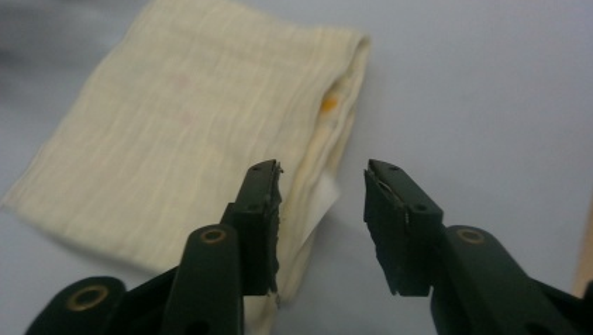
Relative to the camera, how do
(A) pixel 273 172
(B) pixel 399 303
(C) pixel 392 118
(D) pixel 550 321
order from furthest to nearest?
1. (C) pixel 392 118
2. (B) pixel 399 303
3. (A) pixel 273 172
4. (D) pixel 550 321

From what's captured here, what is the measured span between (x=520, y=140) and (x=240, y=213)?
14.9 cm

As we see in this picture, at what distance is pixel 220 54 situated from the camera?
0.589ft

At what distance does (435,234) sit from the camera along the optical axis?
0.072m

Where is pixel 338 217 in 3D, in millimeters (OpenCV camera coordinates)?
(20, 23, 144)

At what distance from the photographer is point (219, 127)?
16.2 centimetres

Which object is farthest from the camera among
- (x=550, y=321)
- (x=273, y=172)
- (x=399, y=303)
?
(x=399, y=303)

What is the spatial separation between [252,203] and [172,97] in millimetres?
120

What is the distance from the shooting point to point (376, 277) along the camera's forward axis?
13.3 centimetres

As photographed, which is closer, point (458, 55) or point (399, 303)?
point (399, 303)

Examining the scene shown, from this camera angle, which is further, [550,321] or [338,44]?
[338,44]

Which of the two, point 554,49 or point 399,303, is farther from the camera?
point 554,49

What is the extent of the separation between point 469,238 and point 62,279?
17.2 cm

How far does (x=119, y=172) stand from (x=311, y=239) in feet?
0.345

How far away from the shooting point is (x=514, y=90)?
162 mm

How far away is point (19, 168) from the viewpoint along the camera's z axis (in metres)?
0.174

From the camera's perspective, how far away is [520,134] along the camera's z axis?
0.152 meters

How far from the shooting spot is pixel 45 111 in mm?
190

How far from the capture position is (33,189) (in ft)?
0.525

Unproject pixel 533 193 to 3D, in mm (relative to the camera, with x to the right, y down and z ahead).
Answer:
(110, 12, 141)

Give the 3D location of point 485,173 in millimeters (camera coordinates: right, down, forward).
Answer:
(91, 3, 146)

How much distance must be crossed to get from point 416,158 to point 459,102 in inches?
1.67

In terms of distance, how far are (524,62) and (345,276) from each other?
154 mm
